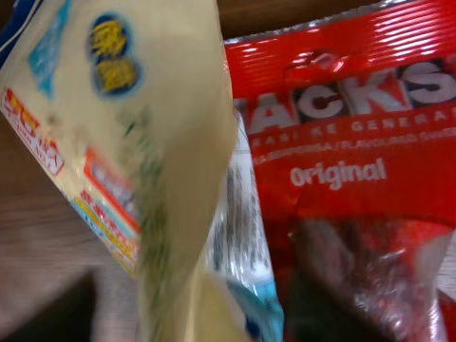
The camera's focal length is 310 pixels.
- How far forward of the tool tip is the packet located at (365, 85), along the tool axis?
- 0.039 m.
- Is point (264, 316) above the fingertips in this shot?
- No.
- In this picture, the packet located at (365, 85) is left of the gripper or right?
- Right.
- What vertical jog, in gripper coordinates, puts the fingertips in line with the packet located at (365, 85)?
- Up: 0.052 m.
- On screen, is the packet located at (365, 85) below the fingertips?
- No.
